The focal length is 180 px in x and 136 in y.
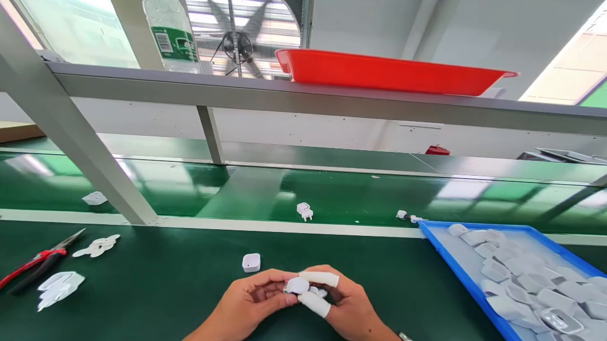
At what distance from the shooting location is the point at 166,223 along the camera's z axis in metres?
0.49

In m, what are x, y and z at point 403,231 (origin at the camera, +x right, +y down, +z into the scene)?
(0.270, 0.215, 0.460)

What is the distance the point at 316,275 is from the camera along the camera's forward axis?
0.28 metres

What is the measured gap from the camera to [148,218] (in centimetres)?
49.2

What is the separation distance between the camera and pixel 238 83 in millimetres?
271

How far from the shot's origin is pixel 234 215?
538 mm

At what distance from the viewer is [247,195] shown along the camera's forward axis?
0.63m

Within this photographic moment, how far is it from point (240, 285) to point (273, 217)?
0.919ft

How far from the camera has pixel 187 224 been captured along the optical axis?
481 millimetres

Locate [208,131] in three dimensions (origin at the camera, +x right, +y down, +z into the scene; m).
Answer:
(-0.394, -0.211, 0.742)

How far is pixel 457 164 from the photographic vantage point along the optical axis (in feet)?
7.93

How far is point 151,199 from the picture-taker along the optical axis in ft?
2.02

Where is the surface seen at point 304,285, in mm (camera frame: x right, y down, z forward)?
(1, 236, 270)
